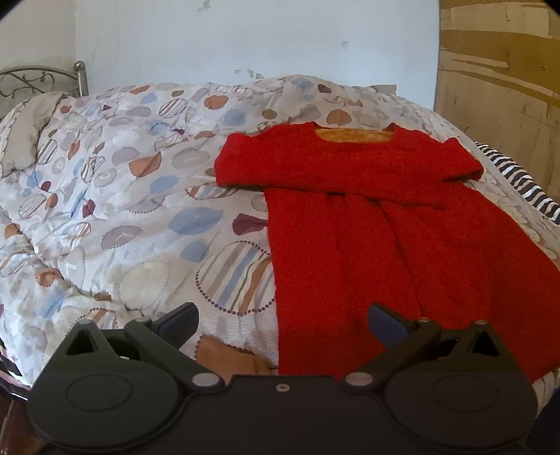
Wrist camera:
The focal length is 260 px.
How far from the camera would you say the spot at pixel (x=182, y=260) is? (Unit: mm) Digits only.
264
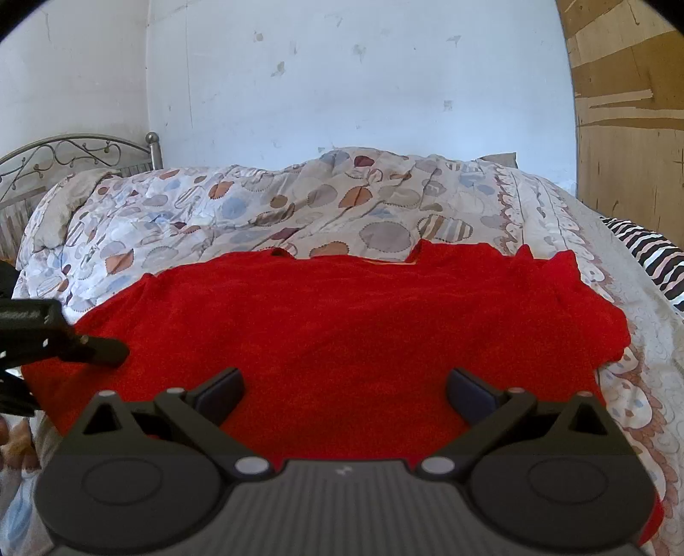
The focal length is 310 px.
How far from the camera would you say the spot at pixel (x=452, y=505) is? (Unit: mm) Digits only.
43
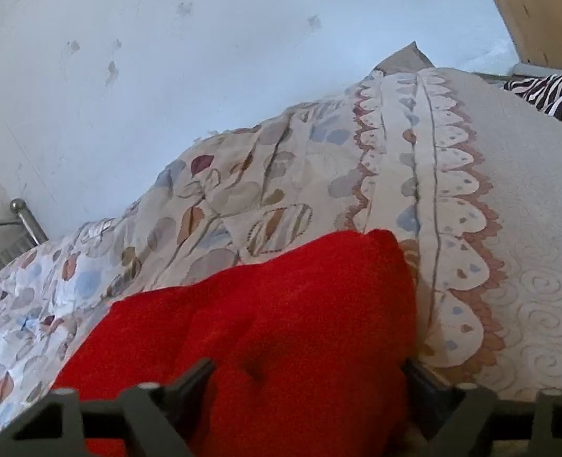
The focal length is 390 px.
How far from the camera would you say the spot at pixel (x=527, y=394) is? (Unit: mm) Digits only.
115
